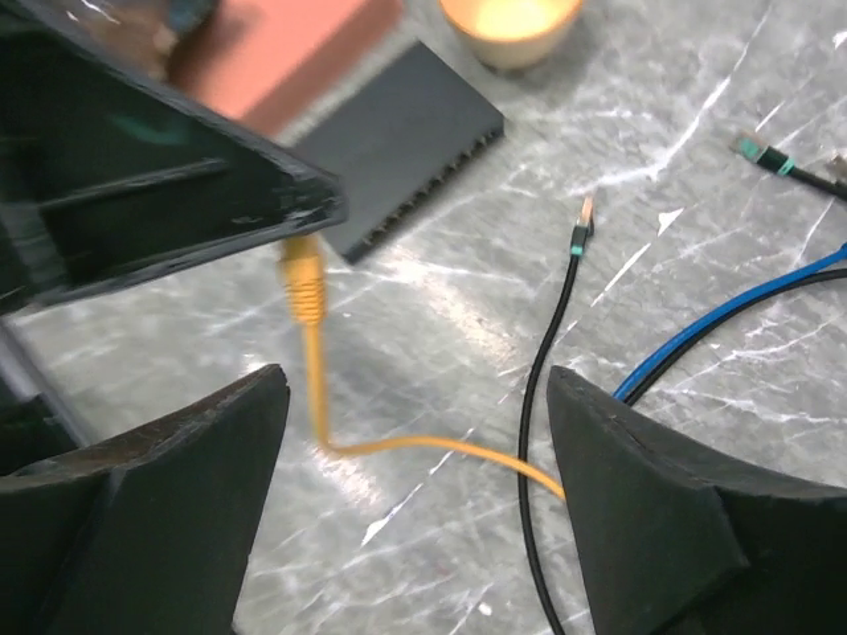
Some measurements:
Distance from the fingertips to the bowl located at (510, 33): 30.2 centimetres.
